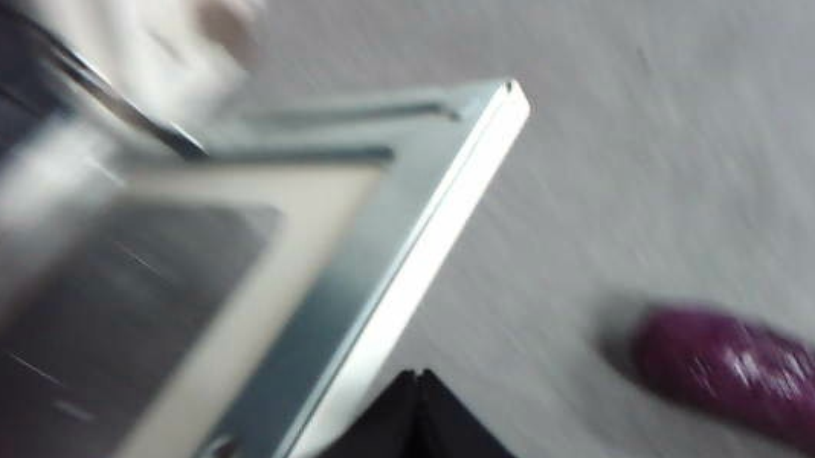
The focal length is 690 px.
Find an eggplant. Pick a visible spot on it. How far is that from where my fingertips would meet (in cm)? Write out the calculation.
Where the fingertips would meet: pixel (421, 421), depth ≈ 12.3 cm
Eggplant: pixel (721, 364), depth ≈ 25.2 cm
Ahead = object depth - fingertip depth = 25.2 - 12.3 = 12.9 cm
Right of the fingertips ≈ 11.0 cm
Down from the fingertips ≈ 1.0 cm
Total distance = sqrt(ahead^2 + right^2 + down^2) = sqrt(12.9^2 + 11.0^2 + 1.0^2) = 17.0 cm
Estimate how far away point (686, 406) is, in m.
0.279
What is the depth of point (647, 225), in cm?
31.1
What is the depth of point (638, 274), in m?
0.300
